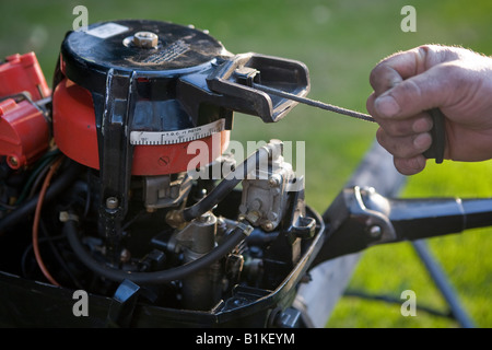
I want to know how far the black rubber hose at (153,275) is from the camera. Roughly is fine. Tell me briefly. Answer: About 895 mm from the camera.
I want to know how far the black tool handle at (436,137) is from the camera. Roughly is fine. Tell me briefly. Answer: About 837 mm from the camera.
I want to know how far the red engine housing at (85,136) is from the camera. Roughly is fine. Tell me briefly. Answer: About 879 mm from the camera.
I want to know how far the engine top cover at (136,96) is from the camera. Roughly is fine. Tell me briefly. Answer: About 850 mm from the camera.
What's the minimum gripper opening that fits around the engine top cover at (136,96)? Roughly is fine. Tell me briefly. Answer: Probably around 164 mm.
